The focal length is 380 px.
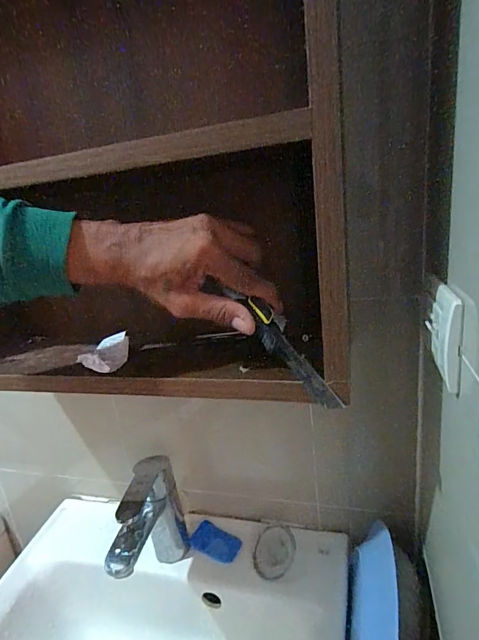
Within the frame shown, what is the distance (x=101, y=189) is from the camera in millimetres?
329

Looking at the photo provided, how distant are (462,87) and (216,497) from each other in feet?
2.004

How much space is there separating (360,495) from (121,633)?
384 millimetres

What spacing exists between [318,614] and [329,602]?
0.060ft

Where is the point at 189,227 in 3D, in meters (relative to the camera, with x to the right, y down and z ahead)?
(-0.042, -0.078, 0.320)

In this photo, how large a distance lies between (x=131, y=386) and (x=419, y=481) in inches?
14.52

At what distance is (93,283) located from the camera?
34.6cm

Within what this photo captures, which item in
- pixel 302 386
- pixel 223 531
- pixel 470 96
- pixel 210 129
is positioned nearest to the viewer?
pixel 210 129

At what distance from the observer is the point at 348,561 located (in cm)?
49.3

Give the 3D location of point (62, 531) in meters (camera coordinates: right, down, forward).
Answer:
(-0.278, 0.331, 0.596)

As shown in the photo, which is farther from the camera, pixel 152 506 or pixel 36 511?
pixel 36 511

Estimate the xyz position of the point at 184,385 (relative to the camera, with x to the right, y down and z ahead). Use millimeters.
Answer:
(-52, 62, 359)

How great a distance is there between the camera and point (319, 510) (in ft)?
1.753

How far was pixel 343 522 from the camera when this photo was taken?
0.524 meters

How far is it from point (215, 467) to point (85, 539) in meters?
0.225

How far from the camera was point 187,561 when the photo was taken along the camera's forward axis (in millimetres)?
523

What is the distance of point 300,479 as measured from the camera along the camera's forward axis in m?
0.553

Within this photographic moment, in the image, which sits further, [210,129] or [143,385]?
[143,385]

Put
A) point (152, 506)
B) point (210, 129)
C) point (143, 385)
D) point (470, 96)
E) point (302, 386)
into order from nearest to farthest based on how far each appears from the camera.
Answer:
point (210, 129) → point (302, 386) → point (143, 385) → point (470, 96) → point (152, 506)

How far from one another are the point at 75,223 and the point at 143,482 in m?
0.315

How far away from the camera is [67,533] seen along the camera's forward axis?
1.940 feet

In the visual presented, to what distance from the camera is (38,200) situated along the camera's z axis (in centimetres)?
34.5
